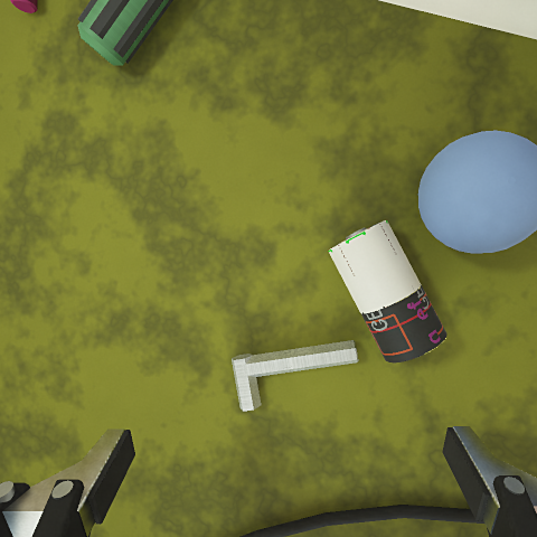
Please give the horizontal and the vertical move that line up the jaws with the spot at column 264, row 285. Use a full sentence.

Aligning the claw with the spot at column 264, row 285 in the gripper frame takes 0.4 in to the left and 1.1 in up.

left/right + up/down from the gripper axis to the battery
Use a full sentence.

Along its own axes, the gripper should go toward the battery by 1.4 in to the right and 1.5 in up.

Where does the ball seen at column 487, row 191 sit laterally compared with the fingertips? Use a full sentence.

For the fingers to line up with the ball seen at column 487, row 191, the hand should shift 2.4 in to the right.

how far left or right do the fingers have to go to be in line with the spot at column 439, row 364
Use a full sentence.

I need to move sideways to line up with the spot at column 439, row 364, and the move is 2.5 in to the right.

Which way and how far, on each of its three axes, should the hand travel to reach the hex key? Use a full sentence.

Your fingertips get to the hex key if you move the hand 0.1 in to the left, 0.0 in up and 1.6 in forward.

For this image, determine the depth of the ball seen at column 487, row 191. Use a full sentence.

The range from the camera to the ball seen at column 487, row 191 is 4.1 in.

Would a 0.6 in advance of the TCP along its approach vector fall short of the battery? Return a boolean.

True

